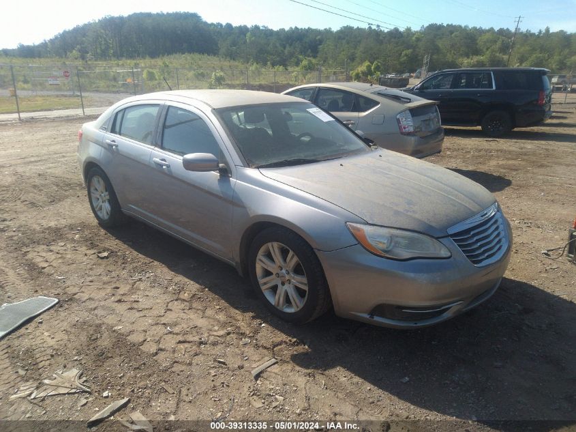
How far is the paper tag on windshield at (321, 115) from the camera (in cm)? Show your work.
Edges: (307, 108), (333, 119)
Actual size ≈ 30.3 cm
Apparent size = √((333 − 307)² + (119 − 108)²) = 28 px
Focal length ≈ 440 px
Depth = focal length × actual size ÷ apparent size = 440 × 30.3 ÷ 28 = 476.1 cm
